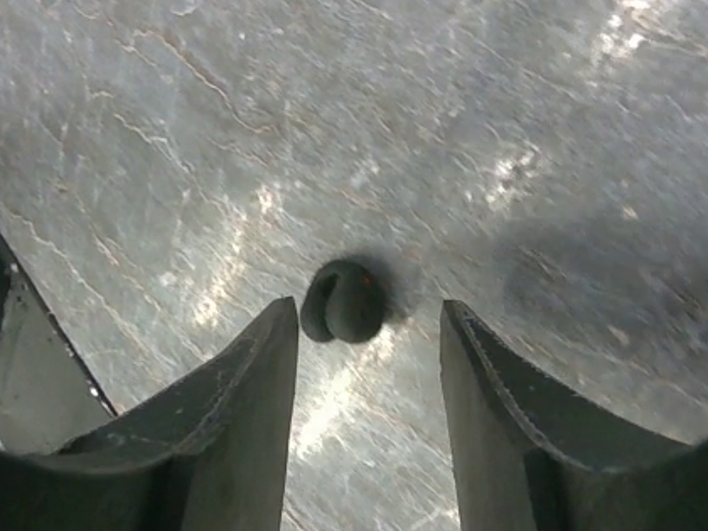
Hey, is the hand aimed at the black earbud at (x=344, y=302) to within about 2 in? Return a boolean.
True
